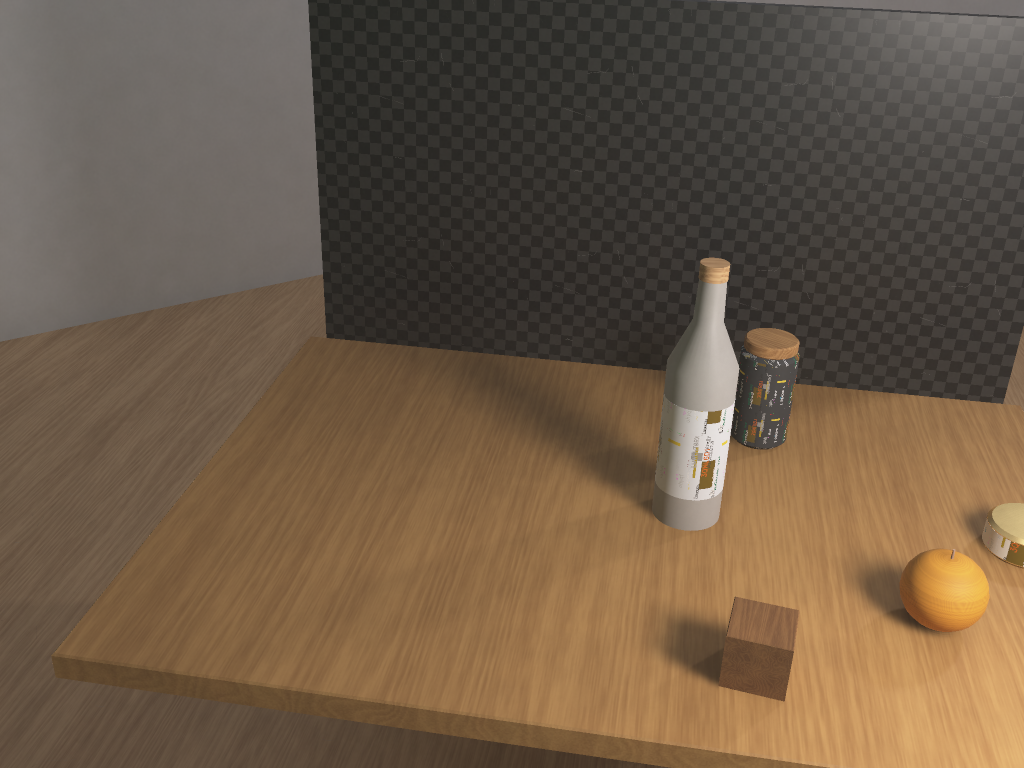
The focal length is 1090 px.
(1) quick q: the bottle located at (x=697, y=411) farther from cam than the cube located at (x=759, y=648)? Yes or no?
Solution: yes
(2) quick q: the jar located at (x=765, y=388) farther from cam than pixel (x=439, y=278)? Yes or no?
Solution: no
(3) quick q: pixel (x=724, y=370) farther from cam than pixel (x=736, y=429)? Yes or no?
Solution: no
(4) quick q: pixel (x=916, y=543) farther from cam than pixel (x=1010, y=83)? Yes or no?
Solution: no
